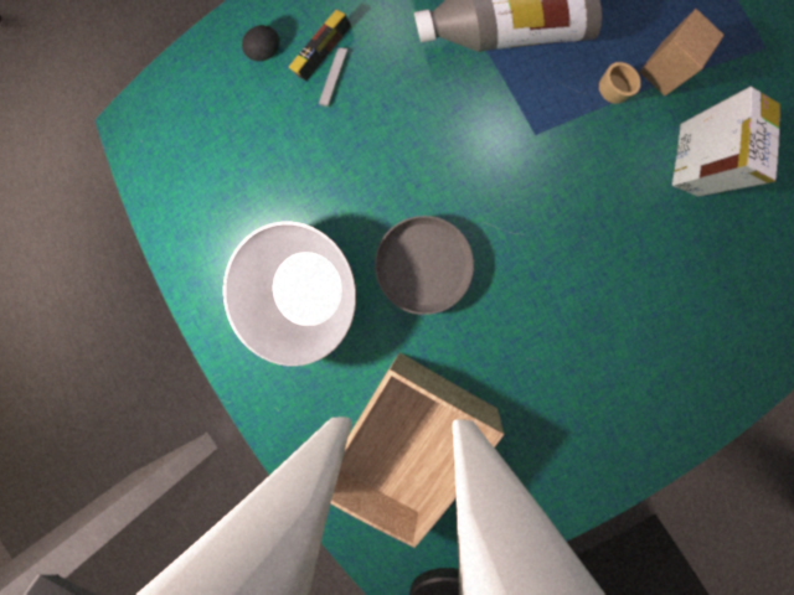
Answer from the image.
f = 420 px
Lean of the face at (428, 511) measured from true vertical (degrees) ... 1 deg
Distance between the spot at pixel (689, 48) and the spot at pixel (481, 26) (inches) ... 7 inches
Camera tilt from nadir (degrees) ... 10 deg
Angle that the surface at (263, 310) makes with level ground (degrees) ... 54 deg
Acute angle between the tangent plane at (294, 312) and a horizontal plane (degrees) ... 1 deg
